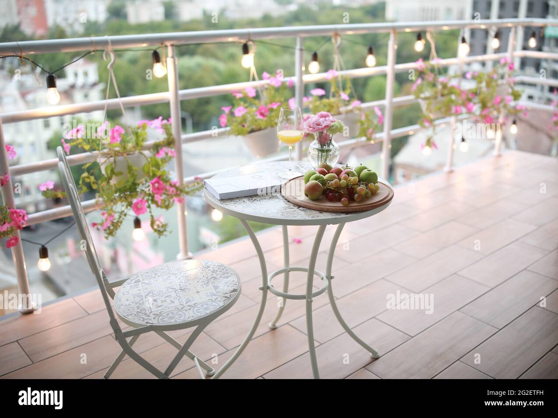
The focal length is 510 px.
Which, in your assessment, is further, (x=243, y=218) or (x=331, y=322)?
(x=331, y=322)

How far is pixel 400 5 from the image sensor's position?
1541 cm

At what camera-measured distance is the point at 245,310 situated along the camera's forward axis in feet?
7.99

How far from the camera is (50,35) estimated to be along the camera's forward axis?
1485 cm

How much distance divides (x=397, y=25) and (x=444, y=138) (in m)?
15.4

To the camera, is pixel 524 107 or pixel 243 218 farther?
pixel 524 107

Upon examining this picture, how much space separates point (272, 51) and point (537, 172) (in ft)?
45.4

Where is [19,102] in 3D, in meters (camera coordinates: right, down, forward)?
(-6.99, -2.87, 13.78)

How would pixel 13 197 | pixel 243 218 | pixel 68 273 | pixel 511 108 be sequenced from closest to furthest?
pixel 243 218
pixel 13 197
pixel 511 108
pixel 68 273

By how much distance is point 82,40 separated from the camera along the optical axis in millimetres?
2289

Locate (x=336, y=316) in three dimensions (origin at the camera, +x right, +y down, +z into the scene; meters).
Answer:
(0.24, 0.45, 2.12)

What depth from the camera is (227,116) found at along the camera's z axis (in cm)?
286

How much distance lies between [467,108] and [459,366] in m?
2.63

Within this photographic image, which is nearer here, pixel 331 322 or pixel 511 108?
pixel 331 322

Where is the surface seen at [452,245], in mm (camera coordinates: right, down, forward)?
(1048, 223, 3076)

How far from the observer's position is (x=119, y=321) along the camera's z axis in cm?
233

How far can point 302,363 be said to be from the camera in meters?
2.06

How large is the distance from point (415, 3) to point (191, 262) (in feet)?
47.6

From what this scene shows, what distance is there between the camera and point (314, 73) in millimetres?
3323

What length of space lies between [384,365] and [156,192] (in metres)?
1.33

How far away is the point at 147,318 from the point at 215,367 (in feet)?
1.83

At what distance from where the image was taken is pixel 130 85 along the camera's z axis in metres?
15.0

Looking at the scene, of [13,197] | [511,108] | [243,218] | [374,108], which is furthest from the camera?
[511,108]
